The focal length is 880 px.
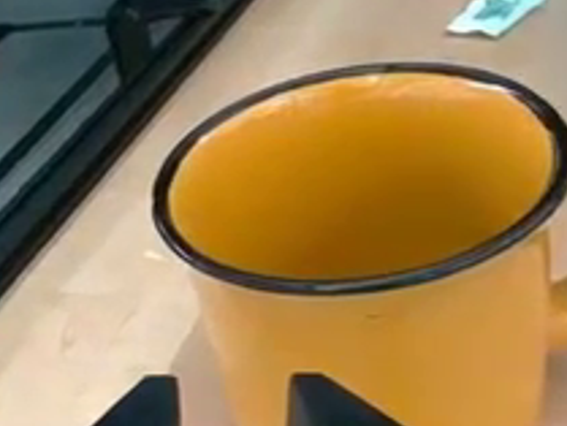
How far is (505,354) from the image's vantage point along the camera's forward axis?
0.792 ft

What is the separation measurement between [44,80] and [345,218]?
2.75m

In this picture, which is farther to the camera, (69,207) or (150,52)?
(150,52)

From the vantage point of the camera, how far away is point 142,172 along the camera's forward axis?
46.3 centimetres

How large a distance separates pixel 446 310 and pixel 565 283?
0.10 m

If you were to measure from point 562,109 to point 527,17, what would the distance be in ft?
0.36

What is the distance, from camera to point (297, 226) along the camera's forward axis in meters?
0.30

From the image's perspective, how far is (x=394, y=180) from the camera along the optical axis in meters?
0.30

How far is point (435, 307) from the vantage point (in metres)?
0.21

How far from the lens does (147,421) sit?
0.09 meters

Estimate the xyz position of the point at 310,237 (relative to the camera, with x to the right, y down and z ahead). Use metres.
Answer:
(0.008, 0.009, 0.303)

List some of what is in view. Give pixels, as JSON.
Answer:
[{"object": "orange mug", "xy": [378, 259]}]

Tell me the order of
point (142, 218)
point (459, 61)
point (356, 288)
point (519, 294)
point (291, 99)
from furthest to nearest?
point (459, 61) > point (142, 218) > point (291, 99) > point (519, 294) > point (356, 288)

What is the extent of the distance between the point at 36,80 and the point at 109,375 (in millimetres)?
2732

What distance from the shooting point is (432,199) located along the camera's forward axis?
29.1 centimetres

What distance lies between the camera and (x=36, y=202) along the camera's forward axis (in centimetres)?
43.3

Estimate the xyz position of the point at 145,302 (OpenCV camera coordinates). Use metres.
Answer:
(-0.060, 0.038, 0.370)

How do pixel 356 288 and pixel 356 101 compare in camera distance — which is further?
pixel 356 101
